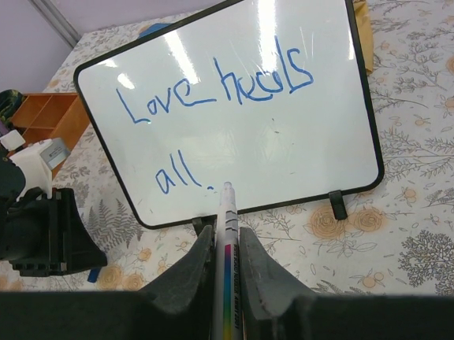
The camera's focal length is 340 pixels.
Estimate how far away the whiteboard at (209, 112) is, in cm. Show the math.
True span ≈ 29.6 cm
Endpoints: (98, 134), (365, 82)
Span in the image = √((365 − 98)² + (134 − 82)²) = 272 px
Depth = focal length × true span ÷ span in the image = 340 × 29.6 ÷ 272 = 37.0 cm
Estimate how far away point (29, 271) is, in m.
0.38
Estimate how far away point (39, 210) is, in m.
0.37
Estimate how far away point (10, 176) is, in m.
0.30
